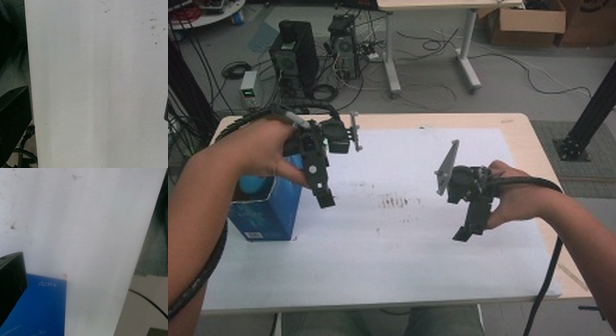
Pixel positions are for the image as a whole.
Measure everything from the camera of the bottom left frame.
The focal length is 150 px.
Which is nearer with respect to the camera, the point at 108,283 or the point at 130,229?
the point at 130,229

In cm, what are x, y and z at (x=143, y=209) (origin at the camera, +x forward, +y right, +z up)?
(29.3, 11.5, 8.2)

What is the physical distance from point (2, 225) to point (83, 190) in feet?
0.528

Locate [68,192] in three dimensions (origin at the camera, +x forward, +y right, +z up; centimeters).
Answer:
(27.3, -2.7, 10.7)

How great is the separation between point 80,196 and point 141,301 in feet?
3.554

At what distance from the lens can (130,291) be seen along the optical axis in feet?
3.633

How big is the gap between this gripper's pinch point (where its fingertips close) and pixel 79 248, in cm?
19.1

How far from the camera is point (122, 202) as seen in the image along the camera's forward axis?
0.286 metres

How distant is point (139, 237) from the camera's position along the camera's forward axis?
0.308 m

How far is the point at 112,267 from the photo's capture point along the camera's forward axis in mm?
321

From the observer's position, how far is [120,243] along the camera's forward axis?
0.308 metres

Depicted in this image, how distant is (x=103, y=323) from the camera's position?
359 mm

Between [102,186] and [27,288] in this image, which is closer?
[27,288]

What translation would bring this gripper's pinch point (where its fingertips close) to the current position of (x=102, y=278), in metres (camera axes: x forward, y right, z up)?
(0.213, 0.029, -0.050)

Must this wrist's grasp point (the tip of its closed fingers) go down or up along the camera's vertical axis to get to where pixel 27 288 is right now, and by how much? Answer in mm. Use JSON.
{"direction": "down", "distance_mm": 54}

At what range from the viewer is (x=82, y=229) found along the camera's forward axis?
293mm

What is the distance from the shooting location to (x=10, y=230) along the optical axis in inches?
11.08

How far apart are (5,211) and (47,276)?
145 mm

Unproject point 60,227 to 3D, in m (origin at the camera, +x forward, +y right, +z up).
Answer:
(0.288, -0.044, 0.047)

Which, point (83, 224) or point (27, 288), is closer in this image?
point (27, 288)

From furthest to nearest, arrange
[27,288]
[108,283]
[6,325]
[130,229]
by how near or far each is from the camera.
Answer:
[108,283] > [130,229] > [27,288] > [6,325]

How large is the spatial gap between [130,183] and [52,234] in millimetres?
174

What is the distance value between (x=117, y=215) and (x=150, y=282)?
95.9 cm

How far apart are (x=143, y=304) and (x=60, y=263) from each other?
104.9 cm

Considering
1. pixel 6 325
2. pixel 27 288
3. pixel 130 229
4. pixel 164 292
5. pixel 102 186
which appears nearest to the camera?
pixel 6 325

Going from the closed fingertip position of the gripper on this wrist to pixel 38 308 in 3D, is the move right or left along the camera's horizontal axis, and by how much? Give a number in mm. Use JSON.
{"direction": "left", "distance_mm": 76}

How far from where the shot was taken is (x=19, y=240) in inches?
11.33
